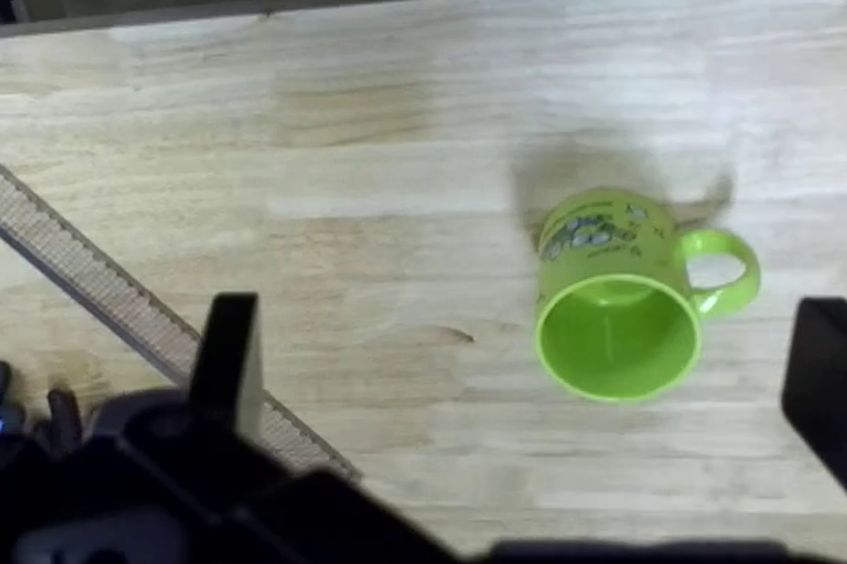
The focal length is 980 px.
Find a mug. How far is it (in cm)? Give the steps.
Pixel: (615, 302)
Endpoints: (541, 222), (698, 352)
Apparent size = sqrt((698 - 541)^2 + (352 - 222)^2) = 204 px
Real size ≈ 11.5 cm
Depth = focal length * real size / apparent size = 980 * 11.5 / 204 = 55.2 cm
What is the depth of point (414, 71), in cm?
57.0
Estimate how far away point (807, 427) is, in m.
0.154
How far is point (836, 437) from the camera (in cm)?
14.4
